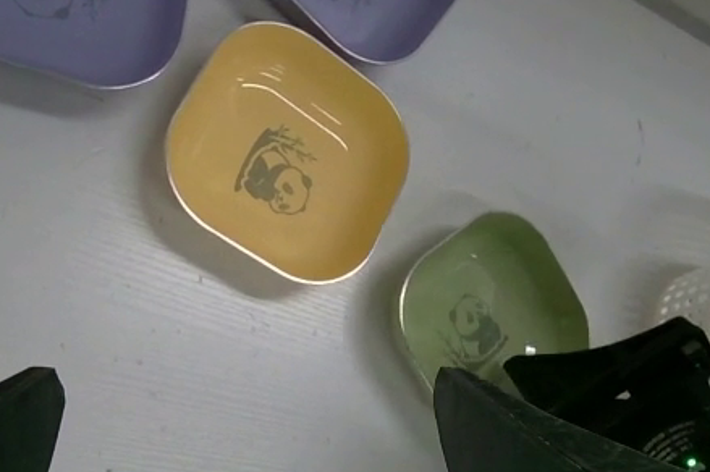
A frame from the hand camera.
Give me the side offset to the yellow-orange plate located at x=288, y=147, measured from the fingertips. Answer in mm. 19 mm to the right
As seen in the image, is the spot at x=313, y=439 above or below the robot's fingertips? below
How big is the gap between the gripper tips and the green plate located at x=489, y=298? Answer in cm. 34.7 cm
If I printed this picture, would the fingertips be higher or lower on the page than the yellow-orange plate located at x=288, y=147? lower
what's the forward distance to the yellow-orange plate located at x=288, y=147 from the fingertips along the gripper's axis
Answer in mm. 255 mm
